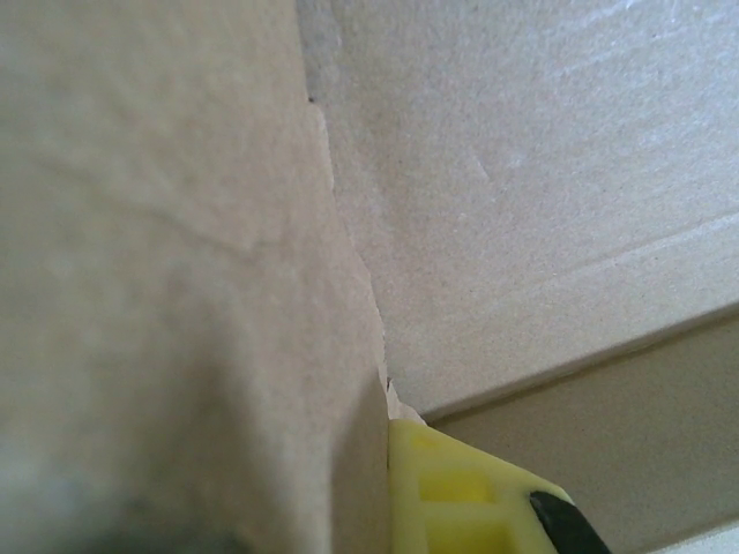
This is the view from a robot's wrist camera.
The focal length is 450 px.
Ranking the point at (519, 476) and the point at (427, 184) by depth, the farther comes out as the point at (427, 184).
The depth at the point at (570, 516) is 2.3 inches.
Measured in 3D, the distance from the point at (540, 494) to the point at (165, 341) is 2.1 inches.
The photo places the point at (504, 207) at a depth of 4.8 inches.
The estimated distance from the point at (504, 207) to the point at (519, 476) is 3.0 inches.
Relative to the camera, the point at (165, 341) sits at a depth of 1.6 inches.
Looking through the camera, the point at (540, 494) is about 2.5 inches away.
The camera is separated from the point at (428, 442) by 3.1 inches.
